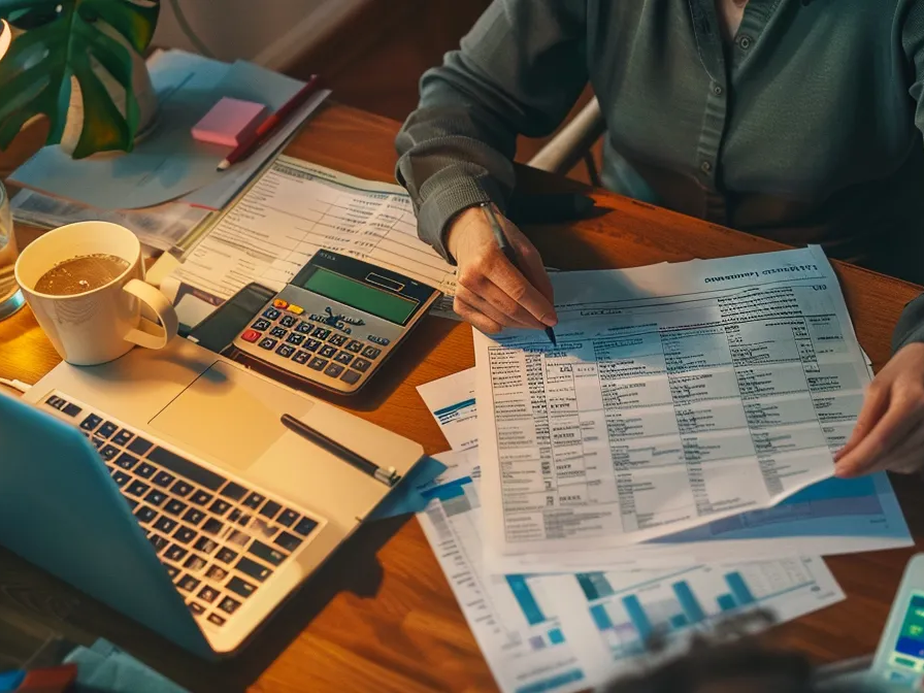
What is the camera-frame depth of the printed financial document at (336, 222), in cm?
112.4
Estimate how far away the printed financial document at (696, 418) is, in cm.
92.7
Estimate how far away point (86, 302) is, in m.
0.967
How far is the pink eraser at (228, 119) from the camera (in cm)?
123.4
